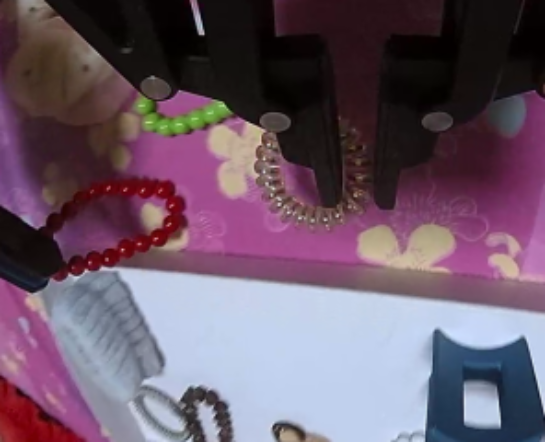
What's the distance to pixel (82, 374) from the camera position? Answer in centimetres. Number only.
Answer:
26.9
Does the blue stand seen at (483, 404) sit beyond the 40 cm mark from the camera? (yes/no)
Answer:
No.
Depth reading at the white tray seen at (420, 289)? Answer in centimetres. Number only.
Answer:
14.6
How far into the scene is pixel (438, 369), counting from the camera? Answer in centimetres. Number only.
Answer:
14.7
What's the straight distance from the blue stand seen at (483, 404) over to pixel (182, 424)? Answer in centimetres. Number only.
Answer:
23.7
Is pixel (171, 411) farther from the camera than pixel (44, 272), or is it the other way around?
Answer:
pixel (171, 411)
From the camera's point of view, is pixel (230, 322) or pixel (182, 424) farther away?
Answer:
pixel (182, 424)
